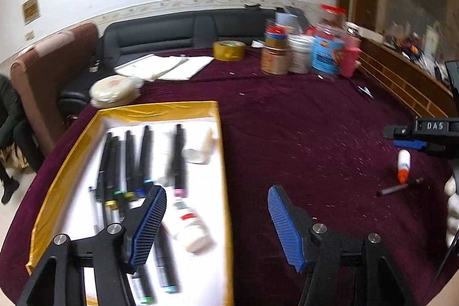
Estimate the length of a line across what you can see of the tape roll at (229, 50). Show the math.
Physical span: about 10.9 cm
Edges: (212, 51), (245, 51)
Span in the image = 245 - 212 = 33 px
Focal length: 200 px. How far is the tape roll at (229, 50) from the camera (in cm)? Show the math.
Depth = focal length * physical span / span in the image = 200 * 10.9 / 33 = 66.1 cm
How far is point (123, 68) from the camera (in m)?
0.58
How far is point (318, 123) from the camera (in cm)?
36.1
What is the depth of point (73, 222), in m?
0.20
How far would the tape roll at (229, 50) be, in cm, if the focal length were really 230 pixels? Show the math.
Depth = focal length * physical span / span in the image = 230 * 10.9 / 33 = 76.0 cm
